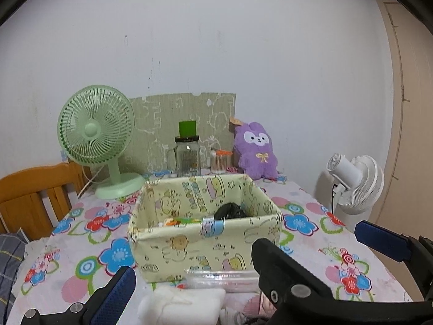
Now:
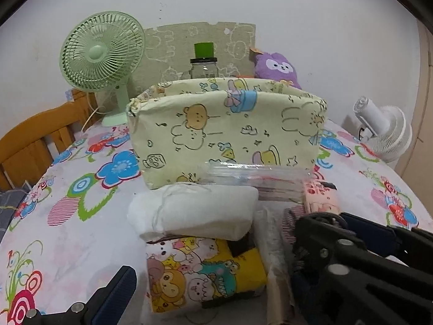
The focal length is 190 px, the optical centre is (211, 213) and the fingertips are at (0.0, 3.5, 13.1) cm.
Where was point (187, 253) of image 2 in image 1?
out of view
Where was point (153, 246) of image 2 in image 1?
out of view
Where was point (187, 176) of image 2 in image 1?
[174, 276]
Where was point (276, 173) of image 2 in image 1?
[238, 279]
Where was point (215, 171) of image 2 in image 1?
[194, 279]
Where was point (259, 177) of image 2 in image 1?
[225, 283]
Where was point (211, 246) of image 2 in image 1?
out of view
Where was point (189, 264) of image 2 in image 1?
out of view
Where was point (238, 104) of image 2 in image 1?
[210, 232]
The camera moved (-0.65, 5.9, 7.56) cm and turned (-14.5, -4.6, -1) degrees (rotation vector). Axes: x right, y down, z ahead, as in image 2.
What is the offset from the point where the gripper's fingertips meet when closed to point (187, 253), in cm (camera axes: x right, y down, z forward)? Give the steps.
In image 1: out of view, so can't triangulate
Depth ≈ 12.2 cm
Right of the camera = (x − centre x) × depth ÷ focal length = (187 − 211) × 12.2 ÷ 190 = -1.5 cm
Down from the camera = (y − centre y) × depth ÷ focal length = (253 − 213) × 12.2 ÷ 190 = 2.6 cm
Offset = (right, down, depth) − fingertips = (-1.5, 2.6, 12.2) − (0.0, 3.5, 13.1) = (-1.5, -0.9, -0.9) cm
Between the fingers? maybe
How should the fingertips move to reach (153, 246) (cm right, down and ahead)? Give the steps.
In image 1: out of view, so can't triangulate
Depth ≈ 12.6 cm
Right of the camera ≈ -4.1 cm
Down from the camera ≈ 2.2 cm
Offset = (right, down, depth) − fingertips = (-4.1, 2.2, 12.6) − (0.0, 3.5, 13.1) = (-4.1, -1.3, -0.5) cm
Between the fingers? maybe
